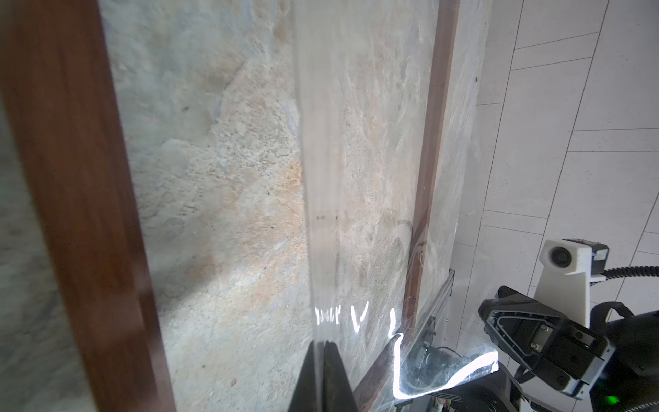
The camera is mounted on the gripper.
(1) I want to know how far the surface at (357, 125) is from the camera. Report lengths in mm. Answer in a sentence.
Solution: The range from the camera to the surface at (357, 125) is 175 mm.
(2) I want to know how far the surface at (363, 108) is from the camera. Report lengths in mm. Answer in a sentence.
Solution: The range from the camera to the surface at (363, 108) is 178 mm.
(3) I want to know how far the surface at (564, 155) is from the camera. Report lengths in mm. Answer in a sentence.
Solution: The range from the camera to the surface at (564, 155) is 493 mm.
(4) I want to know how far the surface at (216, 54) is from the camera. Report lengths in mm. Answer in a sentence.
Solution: The range from the camera to the surface at (216, 54) is 91 mm.
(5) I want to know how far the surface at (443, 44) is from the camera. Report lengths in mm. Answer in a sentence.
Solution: The range from the camera to the surface at (443, 44) is 284 mm.
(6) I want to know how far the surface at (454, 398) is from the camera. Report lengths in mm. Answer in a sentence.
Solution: The range from the camera to the surface at (454, 398) is 386 mm.
